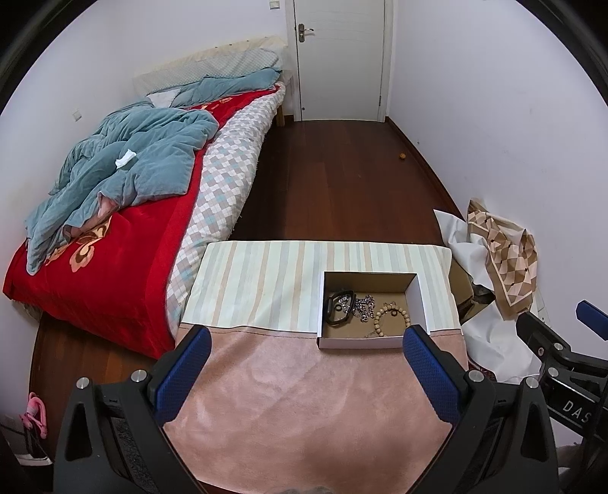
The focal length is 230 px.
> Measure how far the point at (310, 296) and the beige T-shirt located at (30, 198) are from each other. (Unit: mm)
No beige T-shirt visible
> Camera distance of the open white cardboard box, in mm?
356
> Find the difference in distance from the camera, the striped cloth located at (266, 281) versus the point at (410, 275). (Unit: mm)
84
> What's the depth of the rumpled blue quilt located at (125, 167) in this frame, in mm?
597
